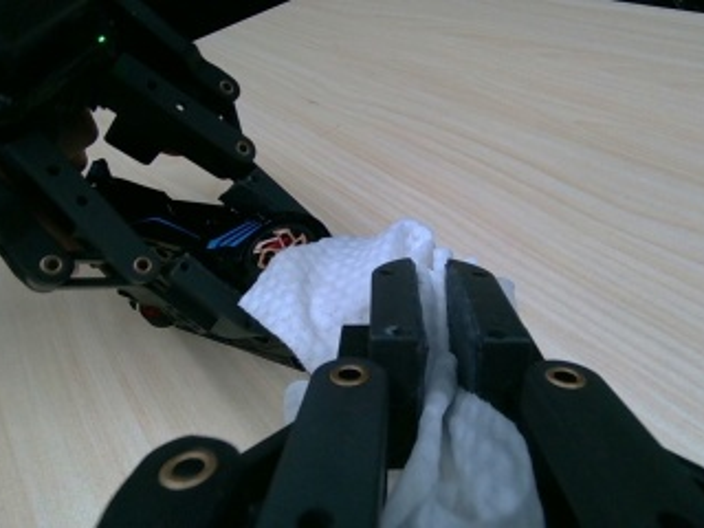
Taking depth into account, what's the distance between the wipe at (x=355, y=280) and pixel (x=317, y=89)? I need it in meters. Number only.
0.286
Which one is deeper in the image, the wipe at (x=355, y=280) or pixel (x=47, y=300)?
pixel (x=47, y=300)
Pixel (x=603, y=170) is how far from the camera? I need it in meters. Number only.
0.238
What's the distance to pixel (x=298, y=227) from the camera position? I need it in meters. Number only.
0.165
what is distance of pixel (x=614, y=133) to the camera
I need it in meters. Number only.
0.258
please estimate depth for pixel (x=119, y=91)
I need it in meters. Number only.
0.153
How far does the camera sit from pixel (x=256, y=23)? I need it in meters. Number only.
0.502
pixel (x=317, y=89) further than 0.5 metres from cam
No
